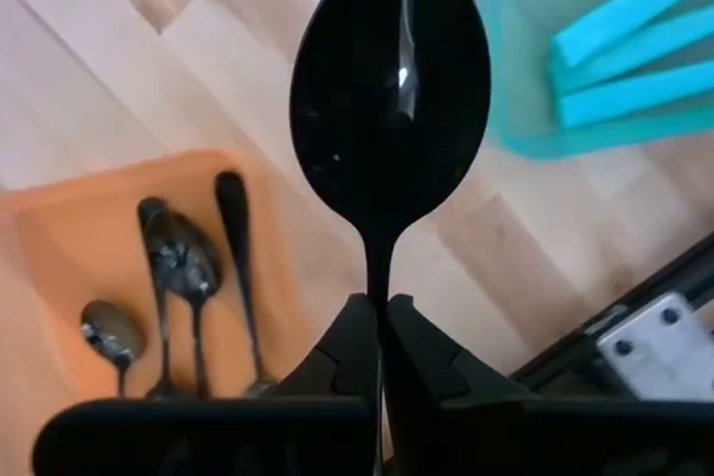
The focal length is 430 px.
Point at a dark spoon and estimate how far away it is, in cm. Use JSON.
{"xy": [232, 198], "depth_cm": 25.3}
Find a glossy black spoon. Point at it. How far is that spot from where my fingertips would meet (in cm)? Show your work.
Where the fingertips would meet: at (376, 313), depth ≈ 10.9 cm
Glossy black spoon: at (390, 77), depth ≈ 8.9 cm
Forward = object depth - fingertip depth = 8.9 - 10.9 = -2.0 cm
Right of the fingertips ≈ 0.1 cm
Down from the fingertips ≈ -5.3 cm
Total distance = sqrt(forward^2 + right^2 + down^2) = sqrt((-2.0)^2 + 0.1^2 + (-5.3)^2) = 5.7 cm
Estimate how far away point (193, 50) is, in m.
0.239
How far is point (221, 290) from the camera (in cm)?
26.8
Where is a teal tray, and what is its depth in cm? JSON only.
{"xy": [525, 21], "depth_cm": 22.6}
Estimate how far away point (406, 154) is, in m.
0.093
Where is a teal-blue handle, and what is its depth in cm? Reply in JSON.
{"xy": [608, 101], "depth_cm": 21.9}
